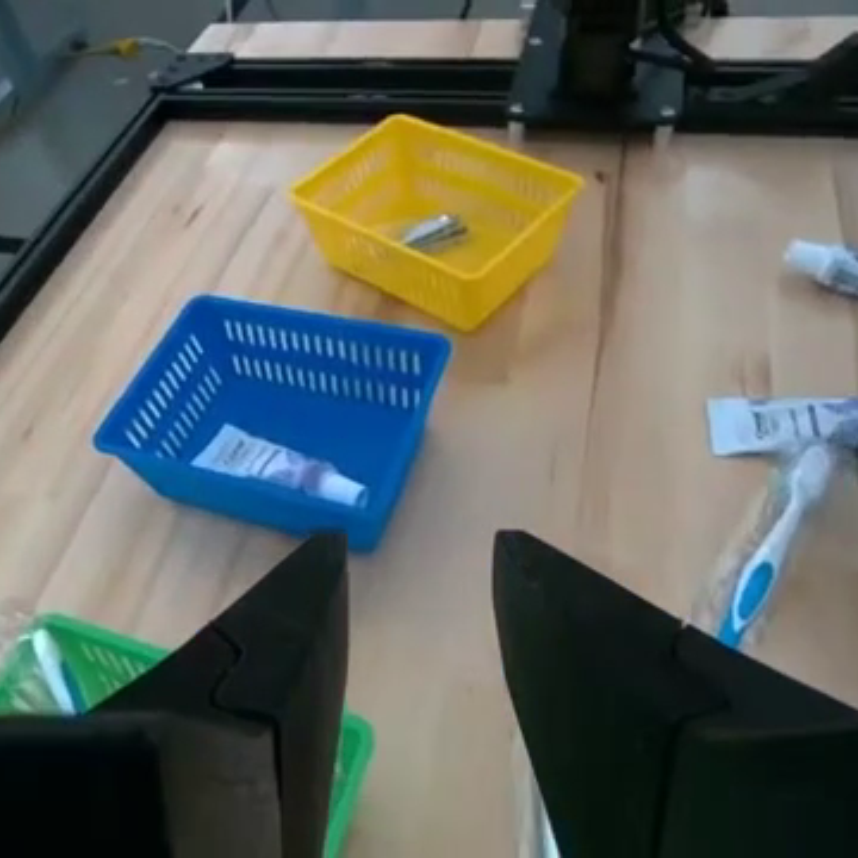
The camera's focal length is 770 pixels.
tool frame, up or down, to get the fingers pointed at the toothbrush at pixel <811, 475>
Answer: In the gripper frame, pointing straight at the toothbrush at pixel <811, 475> requires the gripper to move down.
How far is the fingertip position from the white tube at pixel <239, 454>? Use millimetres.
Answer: About 313 millimetres straight-line.
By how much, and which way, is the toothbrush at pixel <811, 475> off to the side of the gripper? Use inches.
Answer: 8.1 inches right to line up with the toothbrush at pixel <811, 475>.
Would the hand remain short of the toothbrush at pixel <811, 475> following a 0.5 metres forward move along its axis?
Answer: no
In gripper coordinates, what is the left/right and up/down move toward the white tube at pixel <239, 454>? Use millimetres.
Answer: The sideways and vertical offset from the gripper's axis to the white tube at pixel <239, 454> is 73 millimetres left and 95 millimetres down.
